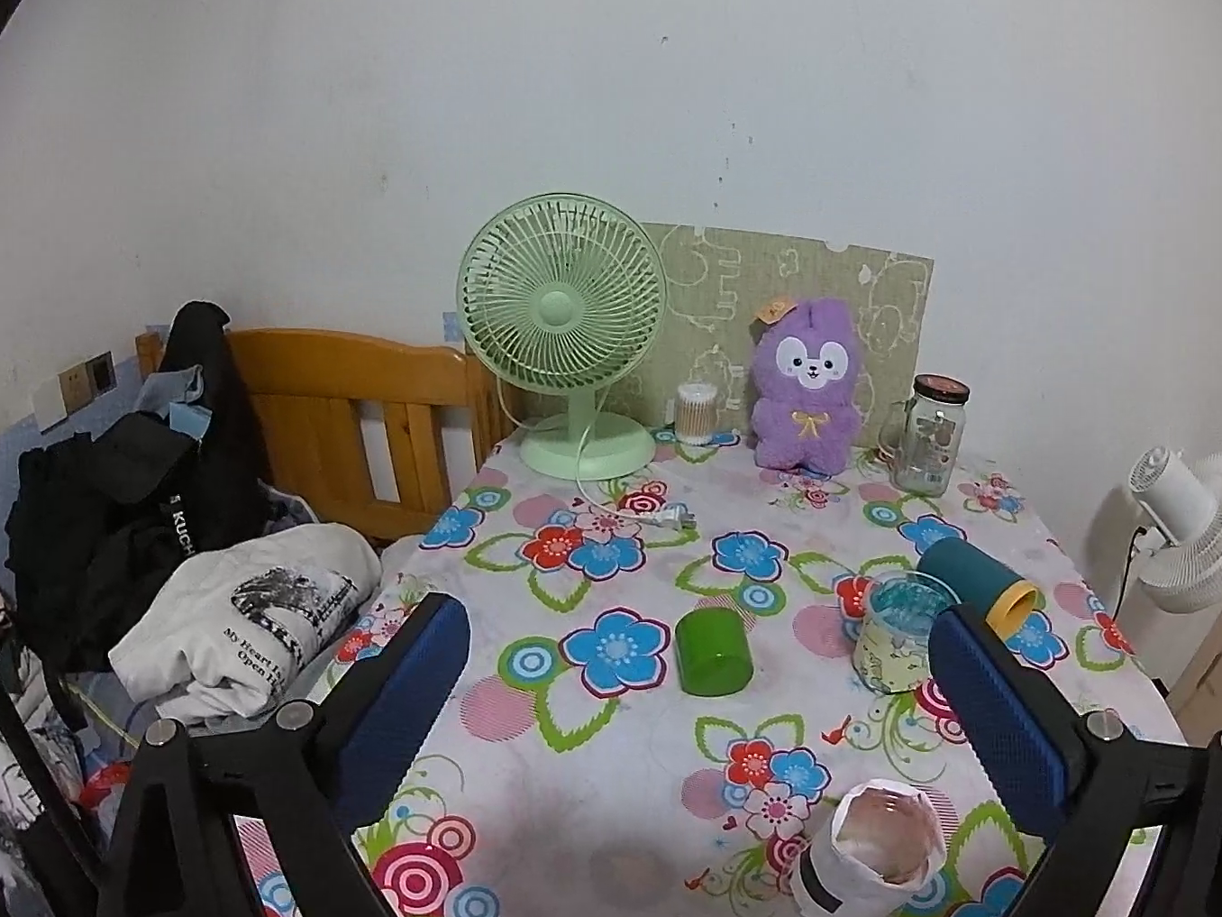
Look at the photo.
(1) Suppose the arm on whichever side of the frame is closer handles the purple plush toy. Is that the left-side arm?
Solution: No
(2) Adding atmospheric haze in post, where far objects fade toward gray, which of the green desk fan or the green cup would keep more of its original color?
Solution: The green cup
(3) Compared with the spot now at the image centre, does the purple plush toy slip out of the picture earlier or later when the camera turns left?
Solution: Earlier
